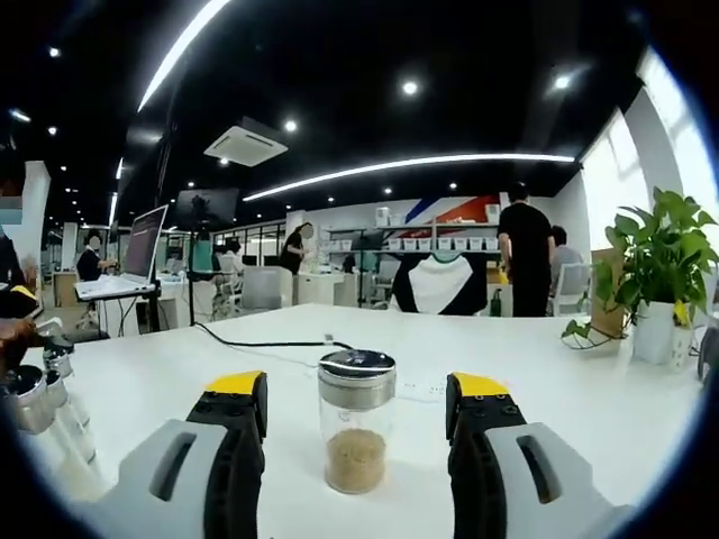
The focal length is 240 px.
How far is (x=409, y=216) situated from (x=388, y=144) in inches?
83.29

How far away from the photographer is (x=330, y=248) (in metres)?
5.345

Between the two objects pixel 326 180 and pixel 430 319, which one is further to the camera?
pixel 326 180

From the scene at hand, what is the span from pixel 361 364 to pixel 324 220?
18.016 feet

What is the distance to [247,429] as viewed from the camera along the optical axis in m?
0.059

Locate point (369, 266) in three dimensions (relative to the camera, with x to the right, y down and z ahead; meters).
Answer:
(0.207, -0.048, 3.910)

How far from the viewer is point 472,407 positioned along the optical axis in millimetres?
70

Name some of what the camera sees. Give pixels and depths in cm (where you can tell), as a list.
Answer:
- shiny metal lid (357, 380): 13.2 cm
- black cable (256, 345)
- white pot (653, 331)
- white table (563, 387)

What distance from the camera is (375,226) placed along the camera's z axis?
5295 mm

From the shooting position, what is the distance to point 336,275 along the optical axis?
385.3cm

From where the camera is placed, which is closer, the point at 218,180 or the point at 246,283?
the point at 246,283

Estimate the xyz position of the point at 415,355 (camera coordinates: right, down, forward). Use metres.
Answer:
(0.123, 0.180, 0.465)

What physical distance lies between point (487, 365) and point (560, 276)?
191.3cm

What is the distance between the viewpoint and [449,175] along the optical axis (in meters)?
4.408

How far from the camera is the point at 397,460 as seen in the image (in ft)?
0.567

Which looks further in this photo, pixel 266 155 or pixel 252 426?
pixel 266 155

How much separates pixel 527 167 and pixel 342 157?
3615 millimetres

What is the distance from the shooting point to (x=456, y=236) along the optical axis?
14.786 ft
